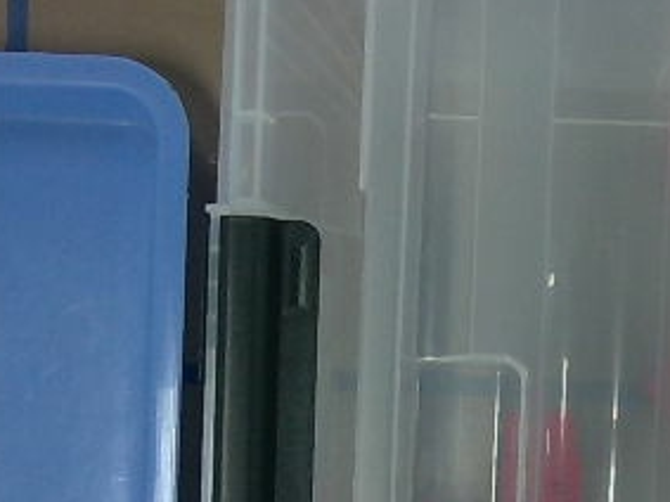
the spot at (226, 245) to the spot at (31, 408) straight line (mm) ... 232
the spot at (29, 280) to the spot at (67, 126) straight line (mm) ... 75
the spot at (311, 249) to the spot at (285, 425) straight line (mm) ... 57
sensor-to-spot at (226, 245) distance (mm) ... 351
